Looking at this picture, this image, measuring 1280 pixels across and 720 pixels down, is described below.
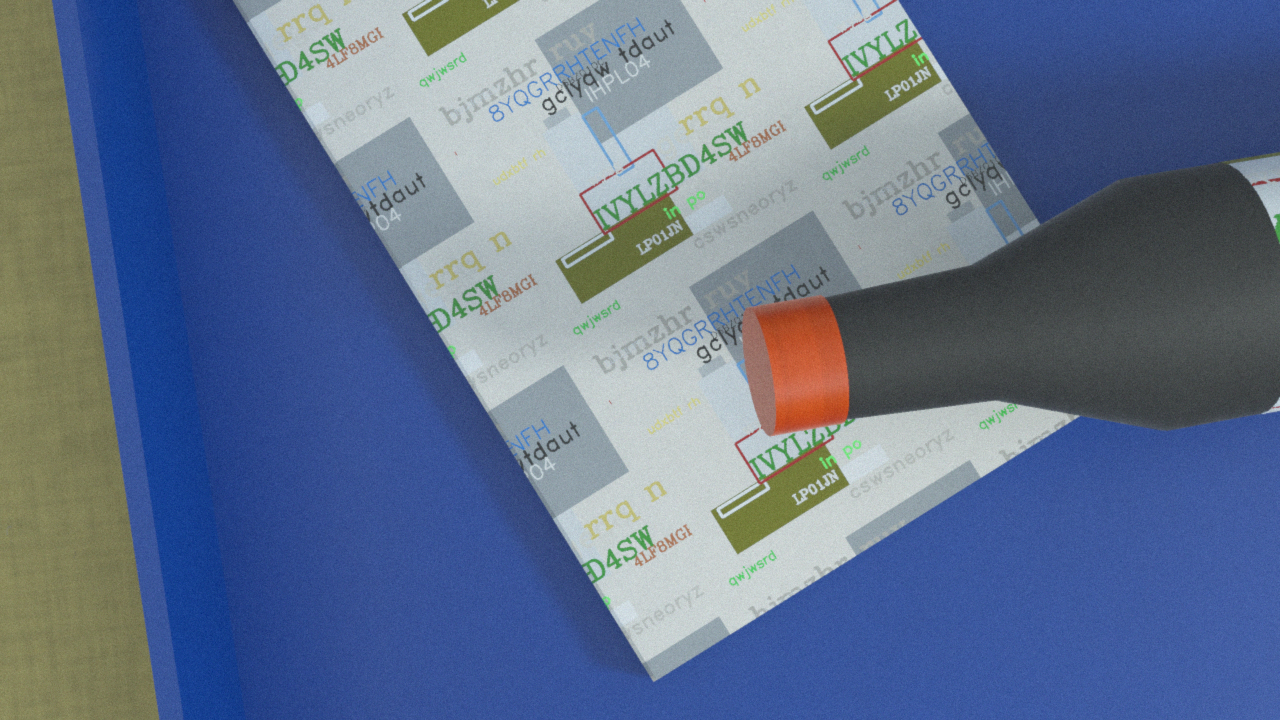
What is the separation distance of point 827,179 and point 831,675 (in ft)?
0.411

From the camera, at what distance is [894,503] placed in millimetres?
570

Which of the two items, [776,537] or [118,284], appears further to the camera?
[776,537]

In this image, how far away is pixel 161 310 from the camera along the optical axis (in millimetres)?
557

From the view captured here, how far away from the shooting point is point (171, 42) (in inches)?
23.21

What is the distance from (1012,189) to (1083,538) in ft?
0.297

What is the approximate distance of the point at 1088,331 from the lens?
1.677ft

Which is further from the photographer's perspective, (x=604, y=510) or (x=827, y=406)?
(x=604, y=510)

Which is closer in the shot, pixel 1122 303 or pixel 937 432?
pixel 1122 303

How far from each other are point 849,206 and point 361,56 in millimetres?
129

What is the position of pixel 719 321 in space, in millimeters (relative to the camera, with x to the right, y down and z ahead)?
(20, -10, 572)

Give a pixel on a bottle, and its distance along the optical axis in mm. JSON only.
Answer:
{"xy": [1057, 317], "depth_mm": 512}

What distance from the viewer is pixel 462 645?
1.904 feet

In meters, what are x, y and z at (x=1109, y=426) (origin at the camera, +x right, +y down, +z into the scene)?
(0.120, 0.017, 0.583)

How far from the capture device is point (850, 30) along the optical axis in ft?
1.891

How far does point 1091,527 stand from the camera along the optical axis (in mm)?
582

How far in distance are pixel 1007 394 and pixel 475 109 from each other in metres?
0.153

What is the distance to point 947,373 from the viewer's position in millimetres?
515
